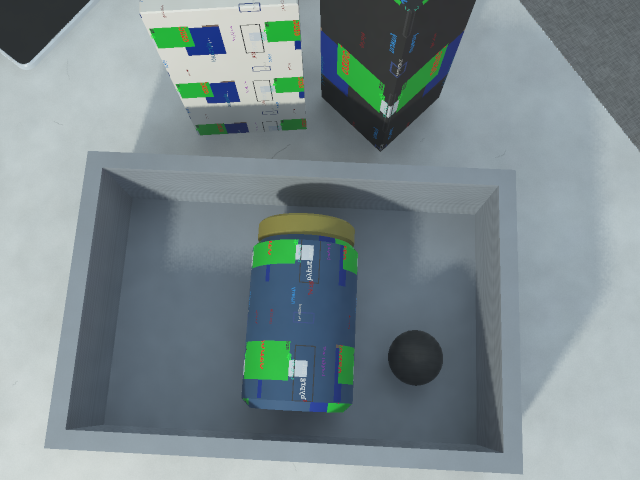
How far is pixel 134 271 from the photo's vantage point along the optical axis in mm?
498

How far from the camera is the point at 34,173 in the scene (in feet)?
1.711

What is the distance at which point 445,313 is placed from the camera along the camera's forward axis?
48.8cm

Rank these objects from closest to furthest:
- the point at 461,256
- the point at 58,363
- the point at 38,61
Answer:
the point at 58,363 → the point at 461,256 → the point at 38,61

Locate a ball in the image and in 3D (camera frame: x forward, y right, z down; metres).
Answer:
(415, 357), at (0.441, 0.067, 0.082)

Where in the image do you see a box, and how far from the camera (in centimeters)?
(232, 61), 41.6 centimeters

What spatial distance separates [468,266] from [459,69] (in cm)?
17.2

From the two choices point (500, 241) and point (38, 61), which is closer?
point (500, 241)

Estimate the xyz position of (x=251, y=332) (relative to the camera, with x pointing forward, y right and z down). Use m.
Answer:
(0.428, -0.046, 0.063)

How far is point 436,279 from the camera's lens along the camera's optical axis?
0.494 meters

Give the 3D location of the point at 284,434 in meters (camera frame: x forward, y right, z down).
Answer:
(0.466, -0.026, 0.143)

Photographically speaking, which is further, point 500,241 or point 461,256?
point 461,256

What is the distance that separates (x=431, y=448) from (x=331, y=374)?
7.9cm

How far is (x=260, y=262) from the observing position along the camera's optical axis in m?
0.435

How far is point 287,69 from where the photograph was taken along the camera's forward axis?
0.430m

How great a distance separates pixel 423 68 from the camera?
430 mm

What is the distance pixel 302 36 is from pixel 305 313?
0.263 metres

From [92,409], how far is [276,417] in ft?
0.430

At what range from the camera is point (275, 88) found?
456 mm
